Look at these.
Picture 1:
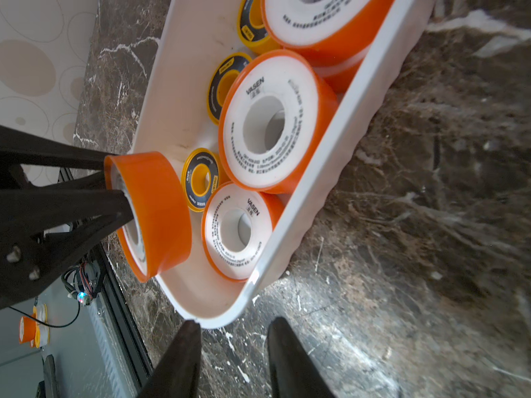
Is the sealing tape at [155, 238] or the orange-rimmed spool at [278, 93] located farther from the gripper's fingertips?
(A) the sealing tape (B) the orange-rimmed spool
B

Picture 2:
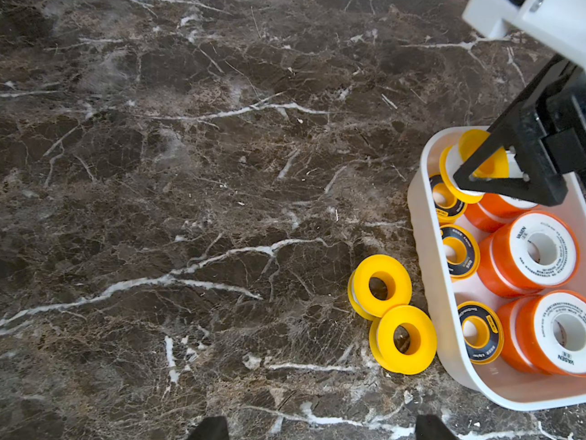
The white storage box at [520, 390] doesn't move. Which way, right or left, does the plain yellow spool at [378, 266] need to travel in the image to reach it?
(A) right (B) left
A

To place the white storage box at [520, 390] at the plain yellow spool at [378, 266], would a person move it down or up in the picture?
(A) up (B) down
A

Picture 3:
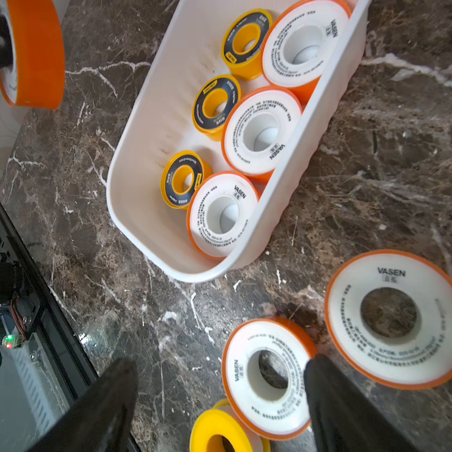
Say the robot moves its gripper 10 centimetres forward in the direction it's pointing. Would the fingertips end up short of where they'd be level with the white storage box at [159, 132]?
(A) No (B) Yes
B

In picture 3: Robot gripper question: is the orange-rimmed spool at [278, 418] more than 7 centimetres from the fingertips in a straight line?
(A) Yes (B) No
A

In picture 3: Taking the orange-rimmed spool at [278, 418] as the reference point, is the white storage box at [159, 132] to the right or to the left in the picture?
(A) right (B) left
B

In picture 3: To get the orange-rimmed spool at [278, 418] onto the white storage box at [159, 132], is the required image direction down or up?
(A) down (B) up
B

